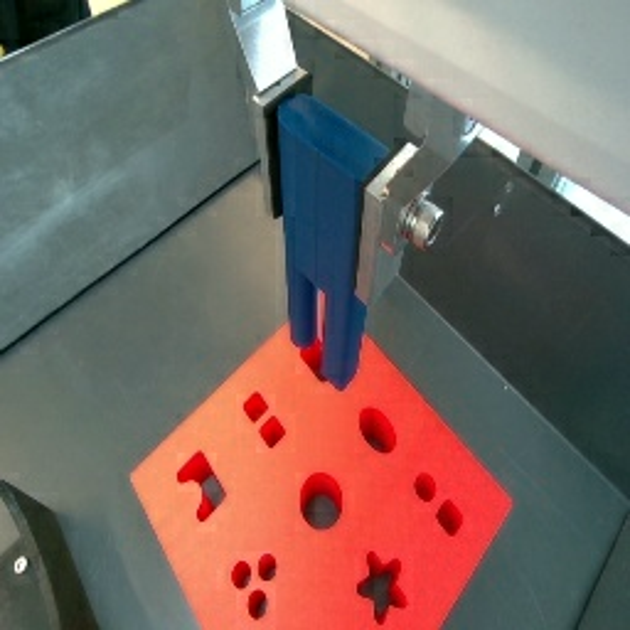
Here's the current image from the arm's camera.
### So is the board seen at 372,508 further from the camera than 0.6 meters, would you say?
no

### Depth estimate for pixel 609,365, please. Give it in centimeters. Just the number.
32

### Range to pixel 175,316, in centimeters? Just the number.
46

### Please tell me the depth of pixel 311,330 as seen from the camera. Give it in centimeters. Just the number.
19

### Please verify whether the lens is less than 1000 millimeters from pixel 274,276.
yes

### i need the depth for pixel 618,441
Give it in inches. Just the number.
14

